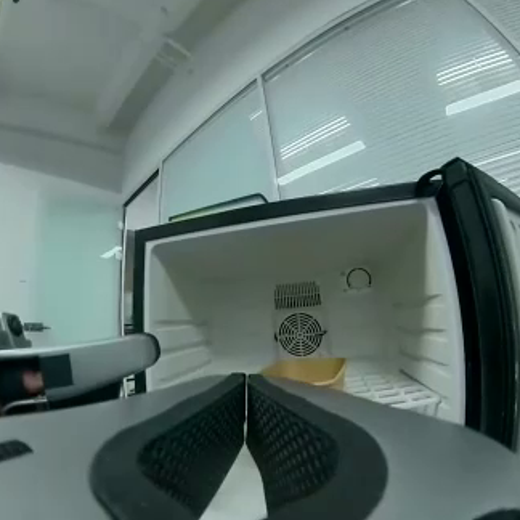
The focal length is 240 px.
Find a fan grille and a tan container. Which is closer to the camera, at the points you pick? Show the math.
Fan grille: at (302, 333), depth ~ 43.3 cm
Tan container: at (308, 371), depth ~ 36.8 cm
Comparison: 36.8 < 43.3
Closer to the camera: tan container
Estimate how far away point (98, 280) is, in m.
2.156
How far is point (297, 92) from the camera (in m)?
1.041
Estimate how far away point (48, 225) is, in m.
1.908
